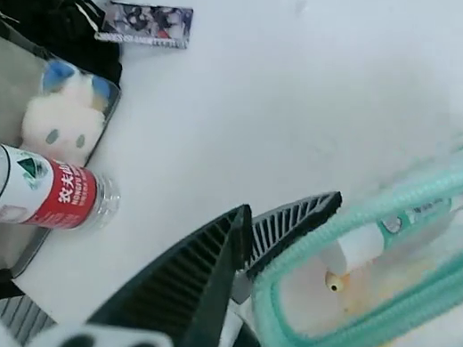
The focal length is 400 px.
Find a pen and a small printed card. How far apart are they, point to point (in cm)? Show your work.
Pen: pixel (371, 241), depth ≈ 16.9 cm
Small printed card: pixel (144, 25), depth ≈ 43.7 cm
Gap in the image plane ≈ 25.4 cm
Depth gap = 43.7 - 16.9 = 26.8 cm
Total distance = √(gap in the image plane² + depth gap²) = √(25.4² + 26.8²) = 36.9 cm
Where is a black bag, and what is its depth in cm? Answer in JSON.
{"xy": [43, 5], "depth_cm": 38.4}
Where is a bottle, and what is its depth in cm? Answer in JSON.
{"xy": [43, 193], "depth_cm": 33.3}
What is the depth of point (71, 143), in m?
0.41
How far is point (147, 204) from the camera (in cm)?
40.1
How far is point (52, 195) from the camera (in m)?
0.34
